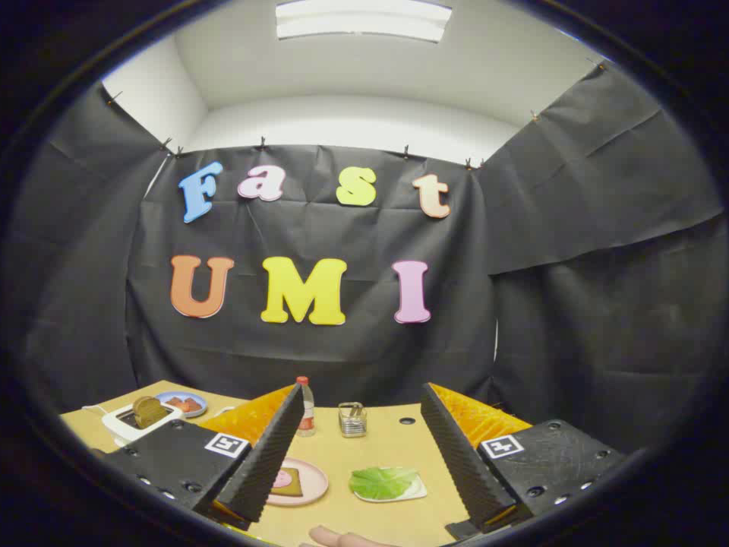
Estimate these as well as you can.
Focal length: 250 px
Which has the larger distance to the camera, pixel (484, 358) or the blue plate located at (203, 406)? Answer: pixel (484, 358)
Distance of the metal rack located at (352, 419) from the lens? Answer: ~555mm
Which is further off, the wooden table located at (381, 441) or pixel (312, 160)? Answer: pixel (312, 160)
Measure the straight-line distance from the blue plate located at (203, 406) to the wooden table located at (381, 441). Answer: ~595mm
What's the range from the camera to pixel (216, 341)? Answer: ~874mm
